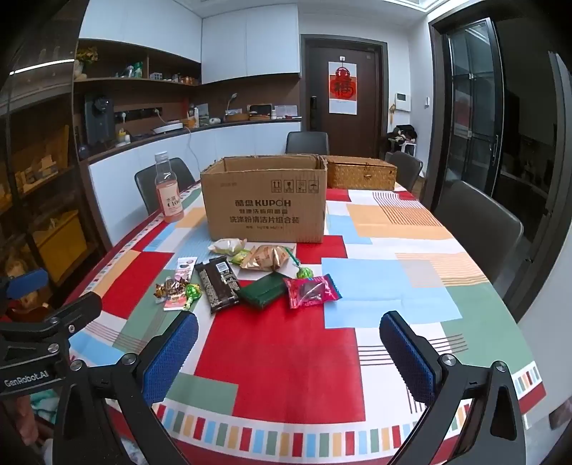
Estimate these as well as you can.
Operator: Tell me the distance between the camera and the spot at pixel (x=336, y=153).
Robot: Somewhere near 2.48 metres.
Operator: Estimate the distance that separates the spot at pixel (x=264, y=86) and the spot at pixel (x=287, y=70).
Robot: Around 0.42 metres.
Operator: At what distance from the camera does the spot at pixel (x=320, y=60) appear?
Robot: It's about 1.86 metres away.
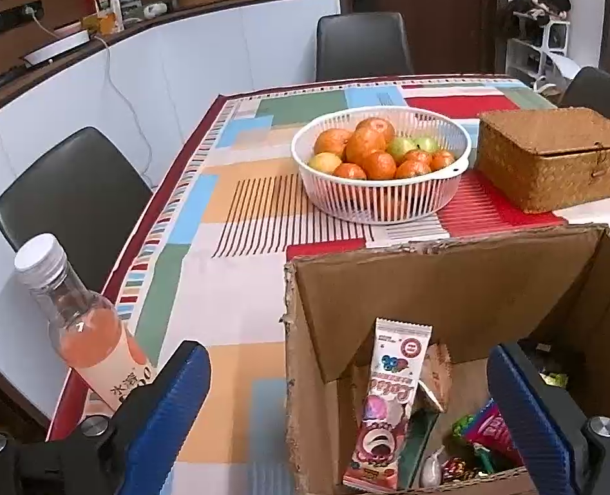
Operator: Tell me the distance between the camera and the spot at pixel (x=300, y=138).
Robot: Somewhere near 0.59 metres.
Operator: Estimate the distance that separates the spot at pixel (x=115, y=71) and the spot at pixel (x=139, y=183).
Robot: Around 0.76 metres.
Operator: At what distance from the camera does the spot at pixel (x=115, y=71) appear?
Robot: It's about 1.31 metres away.
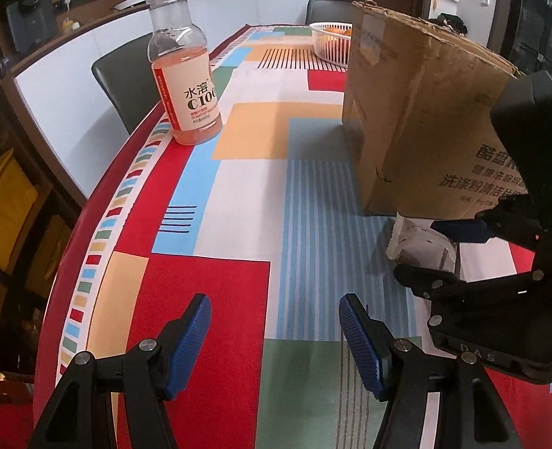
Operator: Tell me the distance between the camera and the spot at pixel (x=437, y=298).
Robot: Somewhere near 0.11 metres.
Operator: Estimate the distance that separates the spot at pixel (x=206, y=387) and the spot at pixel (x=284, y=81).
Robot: Around 0.42 metres.
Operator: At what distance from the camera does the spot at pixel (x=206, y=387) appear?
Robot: It's about 0.12 metres away.
